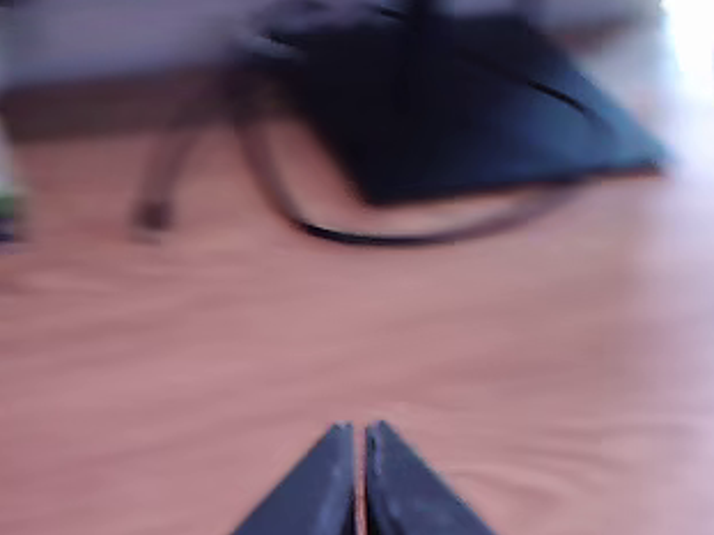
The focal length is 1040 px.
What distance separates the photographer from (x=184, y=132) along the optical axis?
52.7 cm

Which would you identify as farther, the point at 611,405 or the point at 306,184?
the point at 306,184

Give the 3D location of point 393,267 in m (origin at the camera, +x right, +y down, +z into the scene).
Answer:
(0.016, 0.000, 0.459)

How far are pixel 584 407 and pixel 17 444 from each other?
20.9 cm

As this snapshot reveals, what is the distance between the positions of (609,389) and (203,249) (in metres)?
0.180

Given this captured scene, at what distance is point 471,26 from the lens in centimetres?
64.5

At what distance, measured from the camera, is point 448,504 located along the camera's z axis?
108mm

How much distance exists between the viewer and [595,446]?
0.389 m

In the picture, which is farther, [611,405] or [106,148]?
[106,148]

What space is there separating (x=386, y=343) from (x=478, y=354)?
0.037 m

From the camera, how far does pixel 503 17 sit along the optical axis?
66.2cm

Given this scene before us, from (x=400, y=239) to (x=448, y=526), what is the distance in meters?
0.372

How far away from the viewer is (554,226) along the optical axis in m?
0.499

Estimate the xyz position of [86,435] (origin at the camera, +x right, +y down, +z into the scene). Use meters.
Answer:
(-0.094, 0.058, 0.361)

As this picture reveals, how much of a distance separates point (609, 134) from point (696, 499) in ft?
0.797

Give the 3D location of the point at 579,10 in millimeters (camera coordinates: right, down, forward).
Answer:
(147, -170, 688)

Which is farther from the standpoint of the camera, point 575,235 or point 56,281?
point 575,235

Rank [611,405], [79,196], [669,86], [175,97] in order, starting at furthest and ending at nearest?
[669,86], [175,97], [79,196], [611,405]

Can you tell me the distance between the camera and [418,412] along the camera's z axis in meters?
0.390

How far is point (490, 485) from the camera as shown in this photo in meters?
0.367

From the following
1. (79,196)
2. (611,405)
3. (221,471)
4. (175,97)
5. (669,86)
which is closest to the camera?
(221,471)

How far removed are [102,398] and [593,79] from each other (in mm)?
364

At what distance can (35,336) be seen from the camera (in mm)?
396
